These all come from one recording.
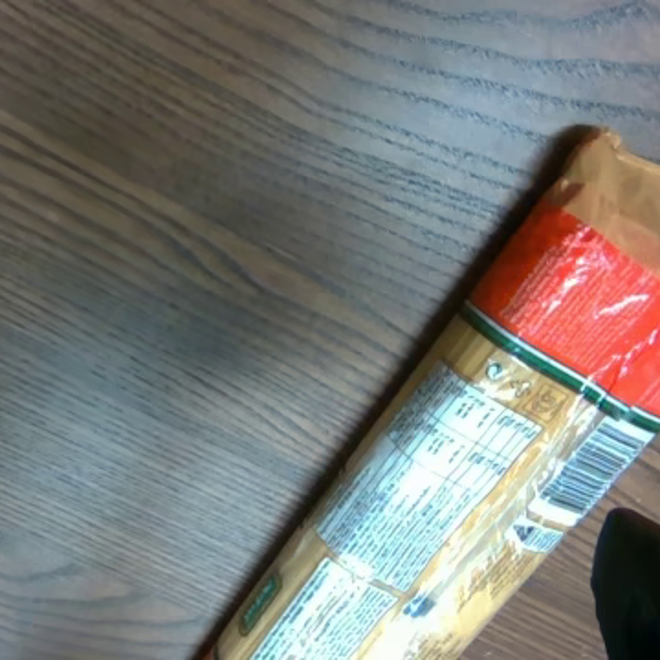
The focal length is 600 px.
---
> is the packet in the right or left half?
Right
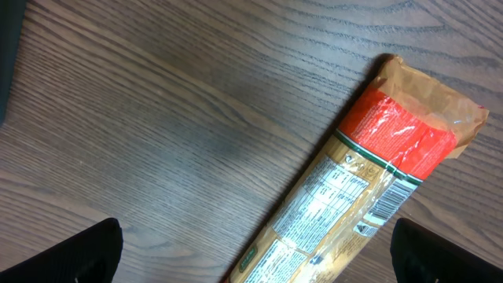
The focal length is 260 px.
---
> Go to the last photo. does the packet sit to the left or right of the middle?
Right
